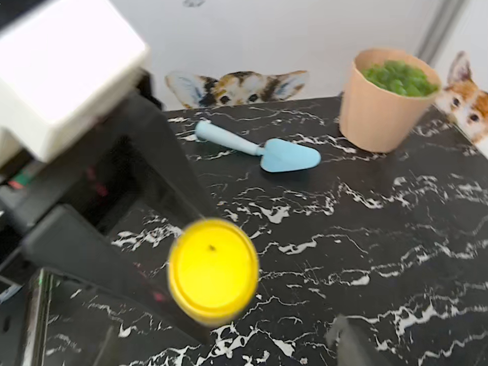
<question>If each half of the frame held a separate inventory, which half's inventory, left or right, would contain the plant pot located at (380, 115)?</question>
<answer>Right</answer>
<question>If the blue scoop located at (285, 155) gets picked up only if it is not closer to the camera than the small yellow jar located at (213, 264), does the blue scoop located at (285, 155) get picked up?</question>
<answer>Yes</answer>
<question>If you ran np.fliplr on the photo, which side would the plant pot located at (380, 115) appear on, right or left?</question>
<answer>Left</answer>
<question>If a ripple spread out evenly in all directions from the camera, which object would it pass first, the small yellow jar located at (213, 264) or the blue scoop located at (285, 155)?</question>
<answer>The small yellow jar</answer>
